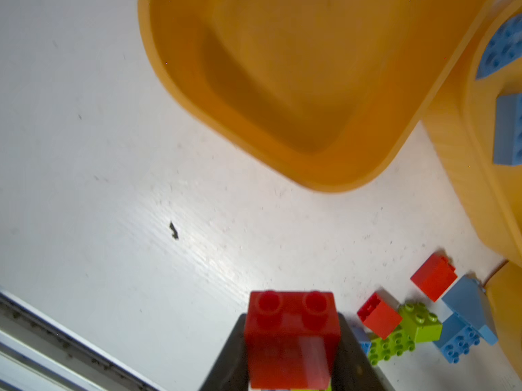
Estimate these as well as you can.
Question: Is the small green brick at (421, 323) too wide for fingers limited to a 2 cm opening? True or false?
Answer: True

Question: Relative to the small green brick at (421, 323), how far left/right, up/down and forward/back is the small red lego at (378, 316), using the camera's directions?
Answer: 4.4 cm to the left, 0.6 cm up, 0.3 cm forward

